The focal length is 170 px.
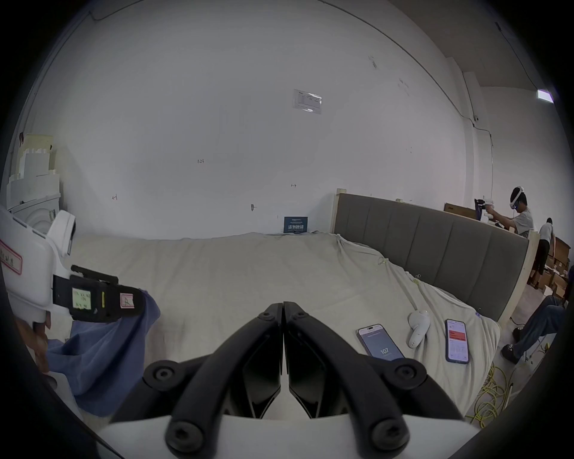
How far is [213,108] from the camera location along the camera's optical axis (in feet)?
2.679

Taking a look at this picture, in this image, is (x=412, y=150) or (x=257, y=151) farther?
(x=412, y=150)

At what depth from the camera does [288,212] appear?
3.831ft

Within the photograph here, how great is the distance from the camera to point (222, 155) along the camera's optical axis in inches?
36.48

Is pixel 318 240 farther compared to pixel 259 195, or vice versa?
pixel 259 195

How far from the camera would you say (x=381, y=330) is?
342 mm

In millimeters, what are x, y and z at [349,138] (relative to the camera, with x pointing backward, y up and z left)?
(-1172, 724, -491)

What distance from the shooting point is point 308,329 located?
0.072 meters

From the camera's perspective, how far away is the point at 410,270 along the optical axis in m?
0.581

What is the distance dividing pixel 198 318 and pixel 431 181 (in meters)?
2.759

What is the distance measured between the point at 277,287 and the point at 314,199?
2.718 ft

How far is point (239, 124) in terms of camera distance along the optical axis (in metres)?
0.904

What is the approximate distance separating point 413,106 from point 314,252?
2244 millimetres

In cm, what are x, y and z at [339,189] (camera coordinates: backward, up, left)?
(-117.8, 29.4, -37.9)

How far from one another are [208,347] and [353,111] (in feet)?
5.416

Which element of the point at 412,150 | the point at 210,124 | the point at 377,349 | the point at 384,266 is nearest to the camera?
the point at 377,349

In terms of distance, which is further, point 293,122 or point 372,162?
point 372,162

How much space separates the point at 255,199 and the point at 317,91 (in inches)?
37.44

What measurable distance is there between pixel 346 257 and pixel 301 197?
57.9cm

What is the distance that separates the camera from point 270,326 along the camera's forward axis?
7.6 cm

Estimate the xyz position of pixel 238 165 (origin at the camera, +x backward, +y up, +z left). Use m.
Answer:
(-0.977, 0.395, 0.303)

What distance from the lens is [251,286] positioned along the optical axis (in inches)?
20.31

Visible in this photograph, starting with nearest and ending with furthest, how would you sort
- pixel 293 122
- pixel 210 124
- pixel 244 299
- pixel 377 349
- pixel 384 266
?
1. pixel 377 349
2. pixel 244 299
3. pixel 384 266
4. pixel 210 124
5. pixel 293 122
